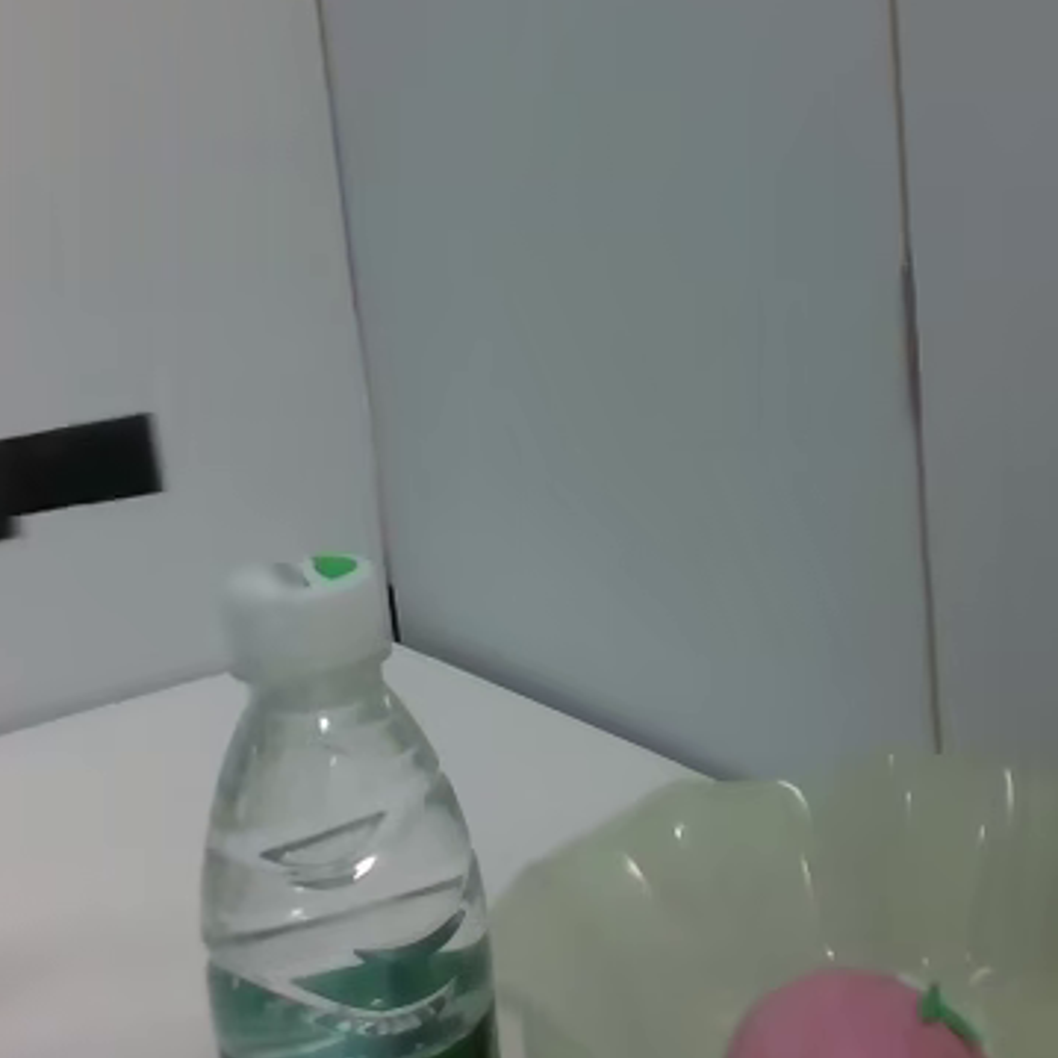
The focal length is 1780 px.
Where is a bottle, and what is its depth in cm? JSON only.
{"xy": [346, 900], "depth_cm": 35.2}
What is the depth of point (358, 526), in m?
0.91
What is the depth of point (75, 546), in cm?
83.9
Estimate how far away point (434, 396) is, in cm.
83.7
